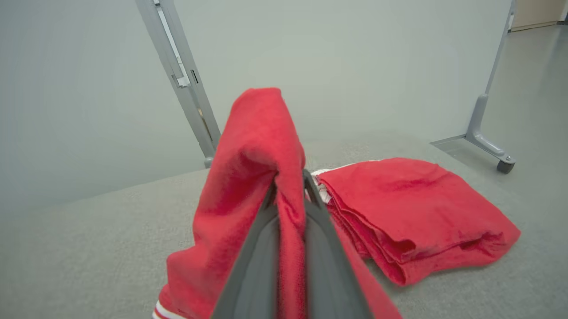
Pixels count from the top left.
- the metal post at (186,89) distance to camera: 0.612 m.
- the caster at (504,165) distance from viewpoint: 0.787 m.
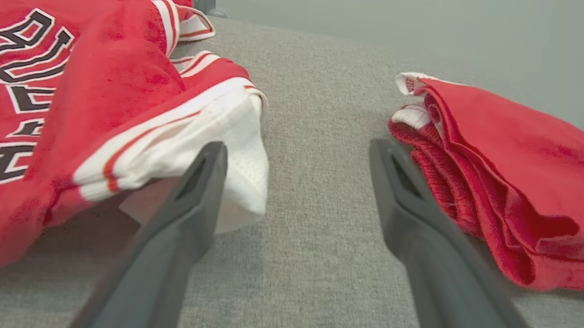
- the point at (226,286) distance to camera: 0.174 m.
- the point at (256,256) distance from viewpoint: 0.187 m.
